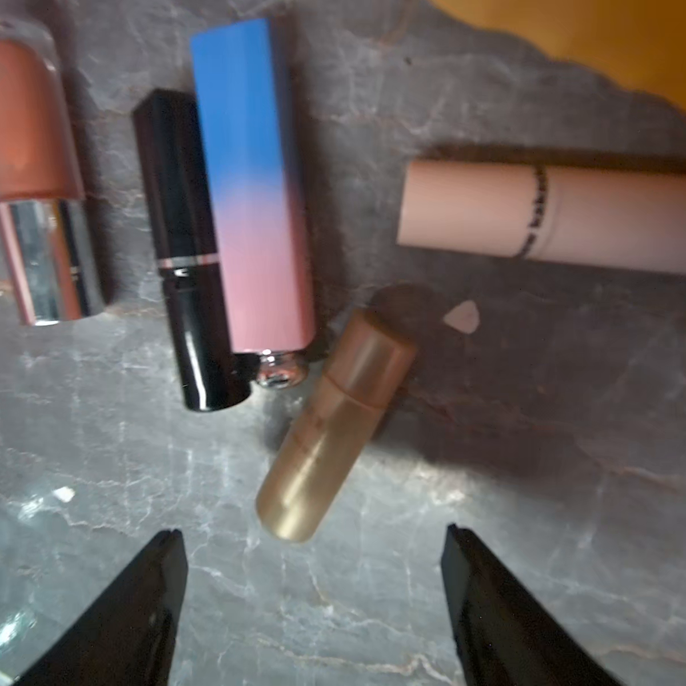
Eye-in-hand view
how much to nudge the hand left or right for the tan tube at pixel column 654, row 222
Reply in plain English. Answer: It's 2.7 inches right.
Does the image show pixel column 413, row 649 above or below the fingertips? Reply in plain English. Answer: In the image, pixel column 413, row 649 is below the fingertips.
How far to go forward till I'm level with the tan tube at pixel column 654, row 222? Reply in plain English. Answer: 0.7 inches in the pointing direction.
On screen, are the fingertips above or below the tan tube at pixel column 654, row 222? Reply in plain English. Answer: In the frame, the fingertips are below the tan tube at pixel column 654, row 222.
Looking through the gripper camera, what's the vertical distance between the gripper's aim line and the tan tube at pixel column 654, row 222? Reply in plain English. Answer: Target offset 2.8 inches up.
